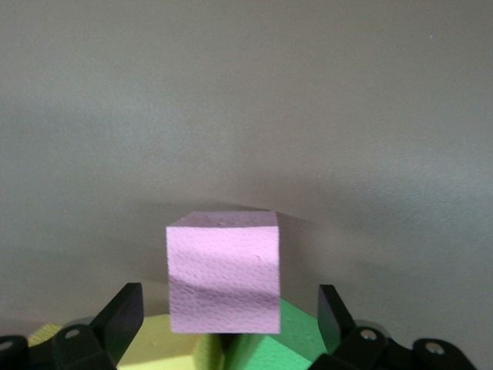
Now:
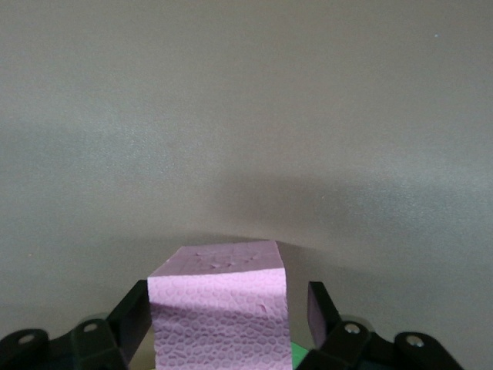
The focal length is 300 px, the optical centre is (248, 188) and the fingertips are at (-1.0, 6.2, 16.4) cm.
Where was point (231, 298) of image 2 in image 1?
[233, 248]
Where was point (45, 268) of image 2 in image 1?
[78, 223]
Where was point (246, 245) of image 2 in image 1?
[250, 213]
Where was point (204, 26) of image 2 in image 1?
[224, 19]
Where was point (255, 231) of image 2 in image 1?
[259, 203]
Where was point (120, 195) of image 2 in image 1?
[144, 164]
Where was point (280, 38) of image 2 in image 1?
[291, 33]
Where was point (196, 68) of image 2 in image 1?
[215, 56]
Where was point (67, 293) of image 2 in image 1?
[96, 245]
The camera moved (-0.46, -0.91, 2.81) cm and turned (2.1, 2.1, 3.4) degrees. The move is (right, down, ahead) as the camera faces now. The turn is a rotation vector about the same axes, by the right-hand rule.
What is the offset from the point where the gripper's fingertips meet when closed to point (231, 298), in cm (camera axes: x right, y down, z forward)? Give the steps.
In image 1: (233, 248)
Lens distortion: small
Without the rotation = (233, 248) rotated by (-2.1, -2.1, -3.4) degrees = (226, 261)
Disparity in y = 261 - 298 = -37 px
Pixels from centre = 261 - 188 = 73 px
Depth = (focal length × move down - pixels from centre × move ahead) / disparity = (300 × (-0.91) - 73 × 2.81) / (-37) = (-273 - 205.13) / (-37) = -478.13 / (-37) = 12.9 cm
Right of the camera = (x - centre x) × depth / focal length = (231 - 248) × 12.9 / 300 = -0.7 cm
Down from the camera = (y - centre y) × depth / focal length = (298 - 188) × 12.9 / 300 = 4.7 cm
From the fingertips = (right, down, depth) - fingertips = (-0.7, 4.7, 12.9) - (-1.0, 6.2, 16.4) = (0.3, -1.5, -3.5) cm
Would closing now pinch that exact spot? maybe
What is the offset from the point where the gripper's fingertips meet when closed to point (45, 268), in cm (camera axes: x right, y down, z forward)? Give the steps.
In image 1: (78, 223)
Lens distortion: small
Without the rotation = (78, 223) rotated by (-2.1, -2.1, -3.4) degrees = (65, 246)
Disparity in y = 246 - 268 = -22 px
Pixels from centre = 246 - 188 = 58 px
Depth = (focal length × move down - pixels from centre × move ahead) / disparity = (300 × (-0.91) - 58 × 2.81) / (-22) = (-273 - 162.98) / (-22) = -435.98 / (-22) = 19.8 cm
Right of the camera ≈ -13.6 cm
Down from the camera ≈ 5.4 cm
From the fingertips = (right, down, depth) - fingertips = (-13.6, 5.4, 19.8) - (-1.0, 6.2, 16.4) = (-12.6, -0.8, 3.4) cm
Would closing now pinch that exact spot? no
